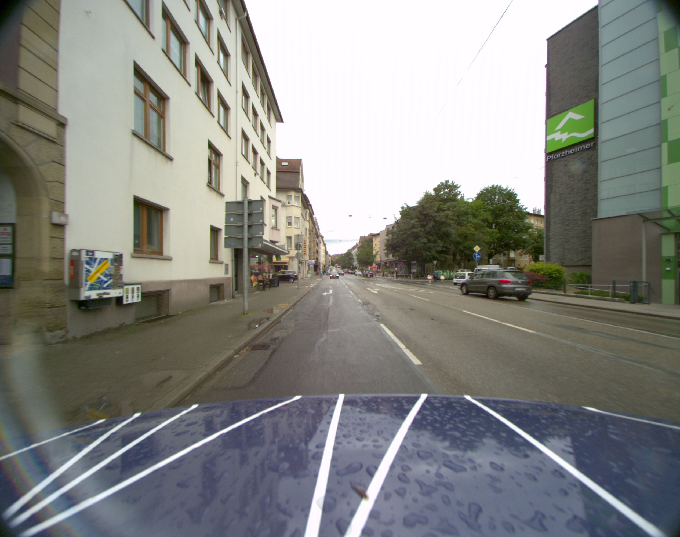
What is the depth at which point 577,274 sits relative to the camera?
18332mm

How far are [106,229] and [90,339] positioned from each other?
8.28 ft

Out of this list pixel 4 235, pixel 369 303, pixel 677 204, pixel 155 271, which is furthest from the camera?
pixel 677 204

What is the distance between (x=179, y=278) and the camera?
339 inches

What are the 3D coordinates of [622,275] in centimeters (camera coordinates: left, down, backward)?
(-1814, 48, -1551)

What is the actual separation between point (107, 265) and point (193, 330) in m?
2.46

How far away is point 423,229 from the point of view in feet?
134

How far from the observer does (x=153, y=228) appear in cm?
929

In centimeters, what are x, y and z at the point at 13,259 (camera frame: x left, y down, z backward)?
(591, -17, -449)

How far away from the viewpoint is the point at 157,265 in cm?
754

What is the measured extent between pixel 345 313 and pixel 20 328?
8307 millimetres

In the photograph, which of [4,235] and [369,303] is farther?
[369,303]

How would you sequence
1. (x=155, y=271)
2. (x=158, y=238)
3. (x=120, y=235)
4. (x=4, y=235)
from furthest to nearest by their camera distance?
(x=158, y=238) → (x=155, y=271) → (x=120, y=235) → (x=4, y=235)

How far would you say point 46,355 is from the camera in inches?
177

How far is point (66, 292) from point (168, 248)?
3.38m

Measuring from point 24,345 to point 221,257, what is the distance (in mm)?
7580

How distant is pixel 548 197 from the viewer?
20629mm

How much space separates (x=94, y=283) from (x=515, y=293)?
14.8 m

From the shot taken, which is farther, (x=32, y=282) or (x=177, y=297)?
(x=177, y=297)

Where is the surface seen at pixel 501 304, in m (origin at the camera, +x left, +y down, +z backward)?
(-7.94, 1.78, -11.92)

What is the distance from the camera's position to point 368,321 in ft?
27.0

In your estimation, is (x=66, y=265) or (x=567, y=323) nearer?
(x=66, y=265)

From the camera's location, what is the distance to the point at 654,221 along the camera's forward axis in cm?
1232
